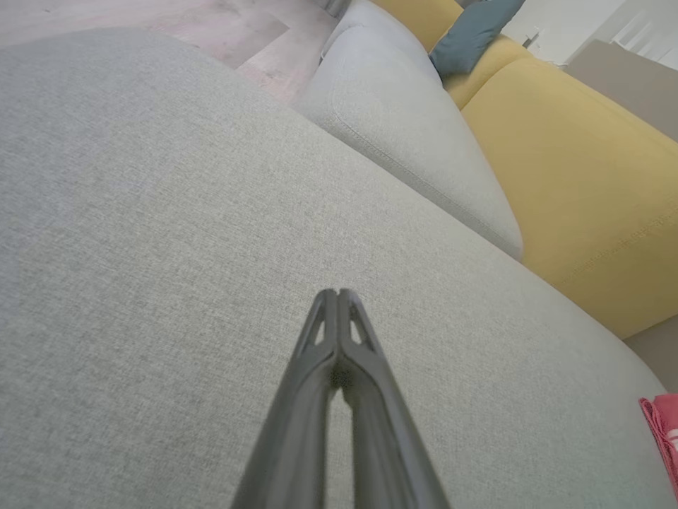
What's the depth to pixel (92, 134)? Answer: I'd say 0.218 metres.
Give the depth of pixel (176, 85) relative to the camera. Answer: Somewhere near 0.309 metres.
Checking: how far is pixel (109, 385) from my camera right now? Answer: Its depth is about 0.141 metres.
Which object has the greater depth, pixel (123, 177) or pixel (579, 36)? Answer: Pixel (579, 36) is the farther one.
Determine whether pixel (573, 65) is located at a distance greater than 0.8 metres from the camera. Write 1 for yes and 0 for no. Answer: 1
What's the spatial distance between pixel (123, 177) and pixel (579, 36)? Answer: They're about 2.143 metres apart.
Is pixel (47, 281) less than 0.08 metres away from where the picture was taken? Write 1 for yes and 0 for no. Answer: 0
